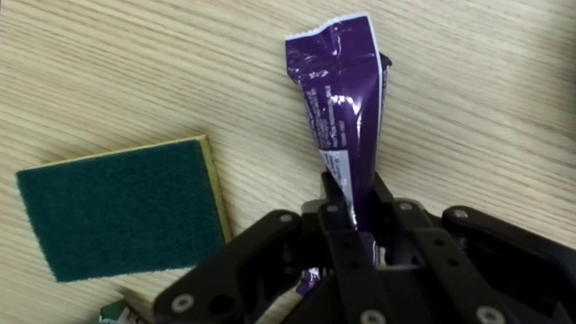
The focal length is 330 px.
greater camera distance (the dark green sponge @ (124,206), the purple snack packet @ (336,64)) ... dark green sponge
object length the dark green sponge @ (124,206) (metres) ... 0.11
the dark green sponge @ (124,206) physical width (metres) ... 0.07
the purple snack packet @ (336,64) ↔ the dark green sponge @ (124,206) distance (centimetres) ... 13
